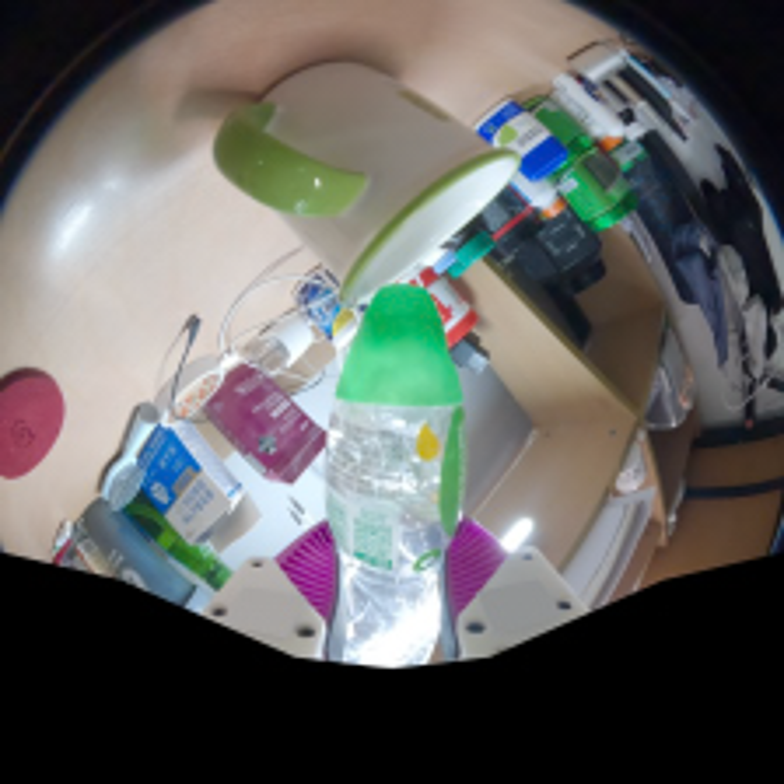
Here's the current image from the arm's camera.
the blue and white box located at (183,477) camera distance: 27.9cm
